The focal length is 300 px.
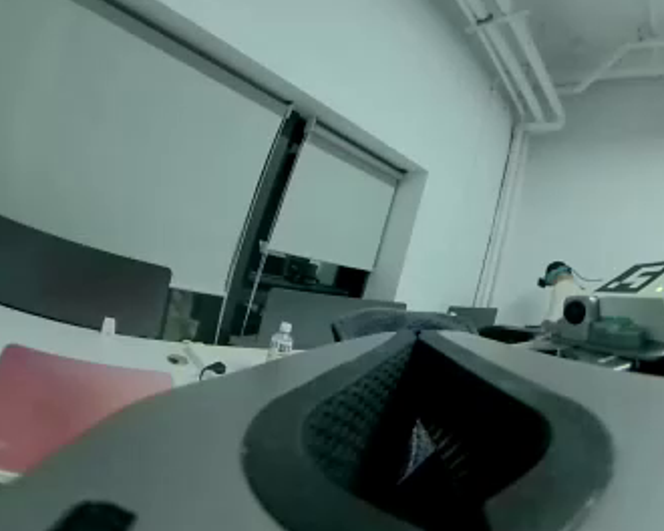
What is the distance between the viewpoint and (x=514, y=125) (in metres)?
2.314

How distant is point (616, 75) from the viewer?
1619mm

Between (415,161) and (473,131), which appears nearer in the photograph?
(415,161)

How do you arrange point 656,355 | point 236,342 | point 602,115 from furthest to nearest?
point 602,115, point 236,342, point 656,355

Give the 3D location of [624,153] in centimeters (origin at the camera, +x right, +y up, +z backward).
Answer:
(251.3, 84.9, -173.0)

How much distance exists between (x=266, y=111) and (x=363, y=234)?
2.778 ft

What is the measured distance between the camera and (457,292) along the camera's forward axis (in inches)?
84.51

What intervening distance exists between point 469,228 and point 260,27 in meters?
1.876

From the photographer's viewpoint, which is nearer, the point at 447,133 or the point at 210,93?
the point at 210,93

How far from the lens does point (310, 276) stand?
5.557 feet

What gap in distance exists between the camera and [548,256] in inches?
87.62

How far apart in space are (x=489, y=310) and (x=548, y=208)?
1.116 m

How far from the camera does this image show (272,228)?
1.391 meters

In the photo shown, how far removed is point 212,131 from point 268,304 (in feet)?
2.190

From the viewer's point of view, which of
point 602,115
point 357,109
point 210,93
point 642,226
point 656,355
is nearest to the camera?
point 656,355

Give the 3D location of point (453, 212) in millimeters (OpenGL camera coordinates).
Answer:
(807, 339, -1903)

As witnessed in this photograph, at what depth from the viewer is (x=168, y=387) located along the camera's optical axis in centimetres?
77.7

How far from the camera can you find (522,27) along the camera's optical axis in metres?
1.239

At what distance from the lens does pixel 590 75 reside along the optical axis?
5.442 feet

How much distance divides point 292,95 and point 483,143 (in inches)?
63.85

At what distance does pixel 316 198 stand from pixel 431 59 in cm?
108.8

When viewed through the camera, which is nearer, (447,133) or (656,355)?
(656,355)

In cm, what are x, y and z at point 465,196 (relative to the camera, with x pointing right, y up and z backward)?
(94.4, 47.3, -197.9)
